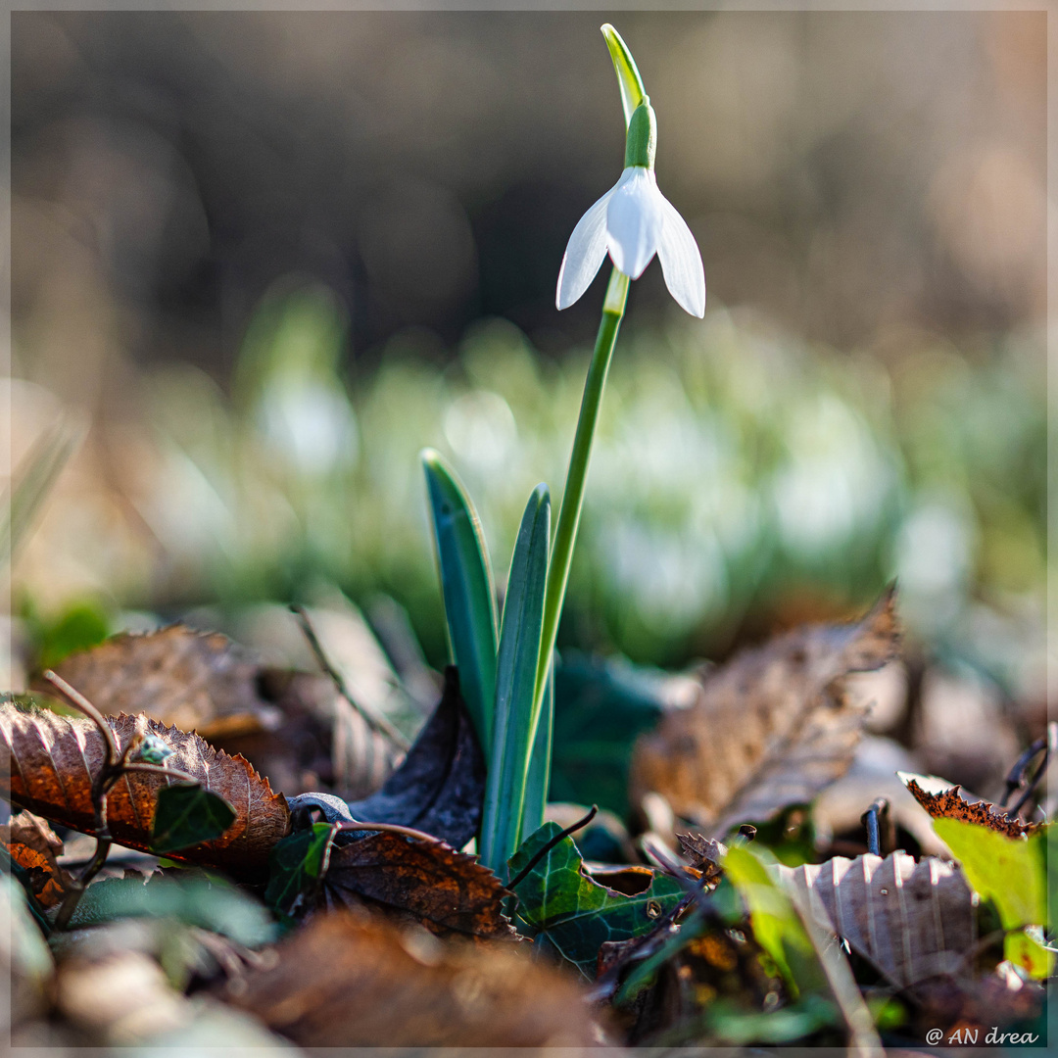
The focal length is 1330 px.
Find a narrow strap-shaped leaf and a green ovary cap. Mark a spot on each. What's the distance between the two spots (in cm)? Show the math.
Narrow strap-shaped leaf: pixel (516, 685), depth ≈ 16.6 cm
Green ovary cap: pixel (642, 136), depth ≈ 15.4 cm
Gap across the image ≈ 6.6 cm
Depth gap = 16.6 − 15.4 = 1.2 cm
Straight-line distance = √(gap across the image² + depth gap²) = √(6.6² + 1.2²) = 6.7 cm
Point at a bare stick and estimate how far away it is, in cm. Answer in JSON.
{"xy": [341, 684], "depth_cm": 20.1}
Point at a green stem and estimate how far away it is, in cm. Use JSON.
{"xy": [578, 474], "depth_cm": 16.2}
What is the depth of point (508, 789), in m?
0.17
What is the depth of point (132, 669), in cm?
21.3
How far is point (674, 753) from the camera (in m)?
0.23
